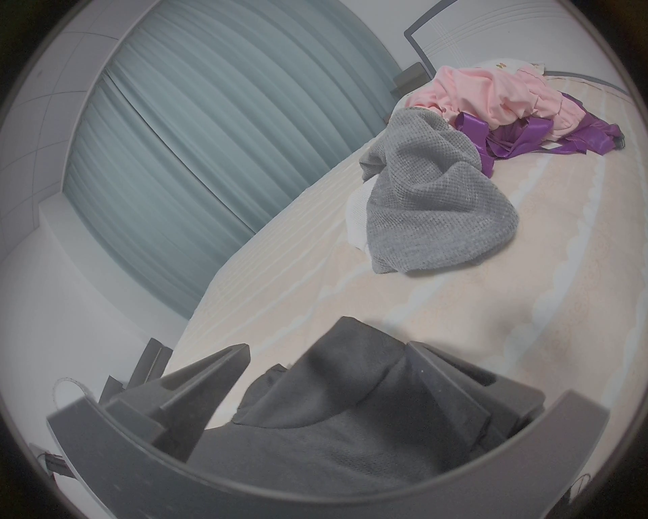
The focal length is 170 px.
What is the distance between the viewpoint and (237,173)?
1123mm

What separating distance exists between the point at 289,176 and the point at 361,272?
1.191 metres

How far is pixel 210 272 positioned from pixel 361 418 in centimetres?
189.7

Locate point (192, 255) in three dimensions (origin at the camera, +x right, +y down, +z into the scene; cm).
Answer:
(-128.6, -3.1, 145.9)

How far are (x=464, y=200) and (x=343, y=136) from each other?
1259mm

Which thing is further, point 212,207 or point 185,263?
point 185,263

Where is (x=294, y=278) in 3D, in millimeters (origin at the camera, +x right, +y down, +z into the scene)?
(-51, 33, 295)

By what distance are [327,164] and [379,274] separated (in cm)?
120.1

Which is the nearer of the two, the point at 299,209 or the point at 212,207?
the point at 299,209

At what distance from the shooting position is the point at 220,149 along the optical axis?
101.5 cm

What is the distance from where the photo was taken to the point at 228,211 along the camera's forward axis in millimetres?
1269

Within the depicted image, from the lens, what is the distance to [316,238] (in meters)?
0.350

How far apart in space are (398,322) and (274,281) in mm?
272

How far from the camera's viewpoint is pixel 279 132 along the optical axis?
1.015 meters

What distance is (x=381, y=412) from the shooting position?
82mm

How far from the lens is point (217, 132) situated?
3.101 feet

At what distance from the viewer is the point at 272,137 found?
1025 mm

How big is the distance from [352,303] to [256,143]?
1.303m

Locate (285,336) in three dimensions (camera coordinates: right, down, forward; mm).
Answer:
(-49, 96, 205)

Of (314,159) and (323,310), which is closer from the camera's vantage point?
(323,310)

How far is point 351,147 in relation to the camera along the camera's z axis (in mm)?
1118

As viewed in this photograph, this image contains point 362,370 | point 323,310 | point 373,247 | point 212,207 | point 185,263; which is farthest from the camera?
point 185,263

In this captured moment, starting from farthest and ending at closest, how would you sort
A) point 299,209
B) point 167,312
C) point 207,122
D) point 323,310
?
1. point 167,312
2. point 207,122
3. point 299,209
4. point 323,310
